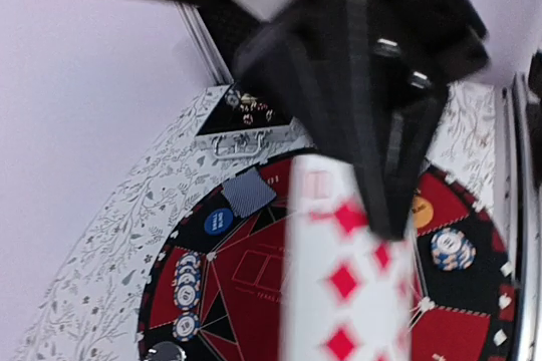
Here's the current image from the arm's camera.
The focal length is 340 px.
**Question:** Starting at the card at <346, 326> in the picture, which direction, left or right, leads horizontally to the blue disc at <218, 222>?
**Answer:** left

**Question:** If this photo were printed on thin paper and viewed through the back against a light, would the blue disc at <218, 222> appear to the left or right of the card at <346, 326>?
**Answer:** right

